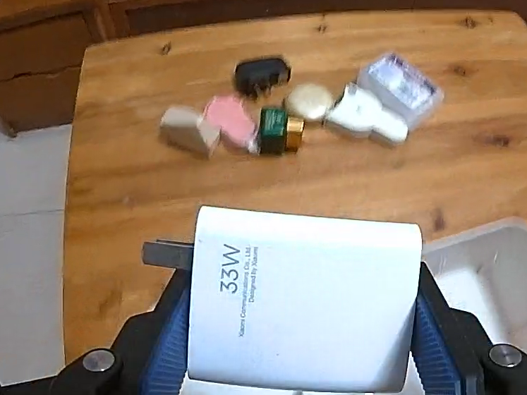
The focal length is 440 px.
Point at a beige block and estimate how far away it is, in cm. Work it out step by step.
Position in the image: (188, 130)
Edges: (161, 118), (219, 141)
Size in the image = √((219 - 161)² + (141 - 118)²) = 62 px
Physical size ≈ 6.2 cm
Depth = focal length · physical size / size in the image = 440 · 6.2 / 62 = 44.0 cm
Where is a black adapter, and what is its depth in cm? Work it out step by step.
Position in the image: (262, 76)
Edges: (234, 88), (286, 60)
Size in the image = √((286 - 234)² + (88 - 60)²) = 59 px
Physical size ≈ 6.5 cm
Depth = focal length · physical size / size in the image = 440 · 6.5 / 59 = 48.5 cm
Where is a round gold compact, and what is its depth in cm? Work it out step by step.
Position in the image: (310, 102)
Edges: (290, 92), (329, 111)
Size in the image = √((329 - 290)² + (111 - 92)²) = 43 px
Physical size ≈ 4.6 cm
Depth = focal length · physical size / size in the image = 440 · 4.6 / 43 = 47.1 cm
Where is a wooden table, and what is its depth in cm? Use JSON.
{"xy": [472, 185], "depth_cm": 42.7}
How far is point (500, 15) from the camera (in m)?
0.593
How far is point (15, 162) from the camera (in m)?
1.125
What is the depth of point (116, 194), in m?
0.399
